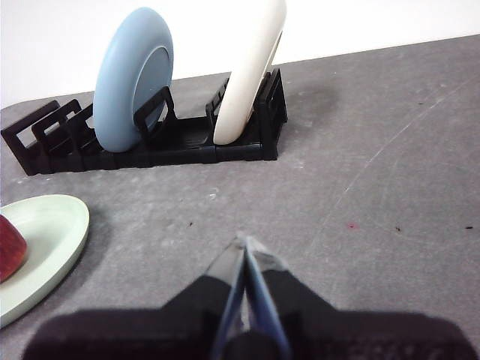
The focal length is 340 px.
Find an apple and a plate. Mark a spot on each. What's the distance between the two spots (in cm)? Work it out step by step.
Apple: at (12, 241), depth ~ 32.4 cm
Plate: at (137, 65), depth ~ 38.9 cm
Difference in the image plane ~ 21.4 cm
Depth difference = 38.9 - 32.4 = 6.5 cm
Total distance = sqrt(difference in the image plane**2 + depth difference**2) = sqrt(21.4**2 + 6.5**2) = 22.4 cm
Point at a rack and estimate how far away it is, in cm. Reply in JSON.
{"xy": [67, 148], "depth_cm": 53.2}
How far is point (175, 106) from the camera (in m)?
0.663
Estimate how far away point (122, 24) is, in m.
0.372
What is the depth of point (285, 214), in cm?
33.3
